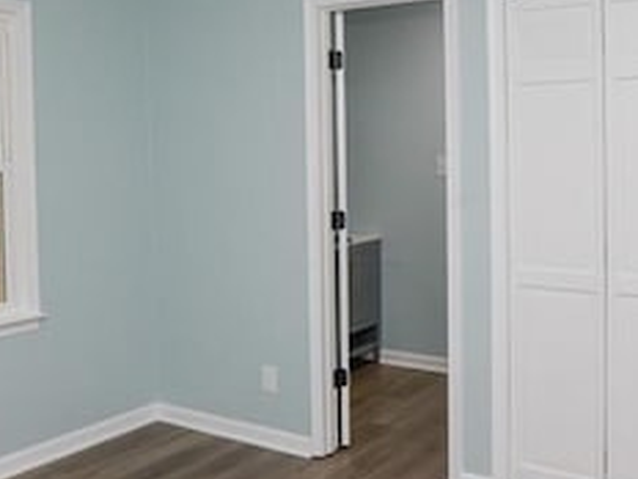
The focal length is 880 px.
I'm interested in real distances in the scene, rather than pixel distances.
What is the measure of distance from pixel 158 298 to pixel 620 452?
2.44 metres

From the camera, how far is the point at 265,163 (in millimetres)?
4253

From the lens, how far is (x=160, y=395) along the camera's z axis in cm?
481

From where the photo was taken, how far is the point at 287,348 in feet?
14.1

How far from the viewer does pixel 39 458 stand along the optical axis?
4166mm

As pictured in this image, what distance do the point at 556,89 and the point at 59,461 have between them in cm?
281

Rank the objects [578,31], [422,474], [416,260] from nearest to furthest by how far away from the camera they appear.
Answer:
[578,31] < [422,474] < [416,260]

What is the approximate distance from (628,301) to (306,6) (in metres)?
1.90

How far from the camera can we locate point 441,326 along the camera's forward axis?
18.8ft

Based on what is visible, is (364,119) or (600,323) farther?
(364,119)

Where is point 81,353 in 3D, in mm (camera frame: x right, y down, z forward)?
(-1171, 548, 4364)

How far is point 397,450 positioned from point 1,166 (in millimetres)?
2301

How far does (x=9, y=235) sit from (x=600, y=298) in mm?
2625

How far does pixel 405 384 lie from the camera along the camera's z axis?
5.45 metres

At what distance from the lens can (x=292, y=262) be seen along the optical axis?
13.9 feet

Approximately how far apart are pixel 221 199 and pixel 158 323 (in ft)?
2.68

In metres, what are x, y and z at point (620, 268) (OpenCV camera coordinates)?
(1.14, 0.10, 3.37)

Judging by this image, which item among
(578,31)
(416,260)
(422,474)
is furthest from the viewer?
(416,260)

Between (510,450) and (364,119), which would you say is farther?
(364,119)

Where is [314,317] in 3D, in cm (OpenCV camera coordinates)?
(-2, 36, 419)

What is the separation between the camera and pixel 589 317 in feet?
11.3

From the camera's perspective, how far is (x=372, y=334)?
5.95m
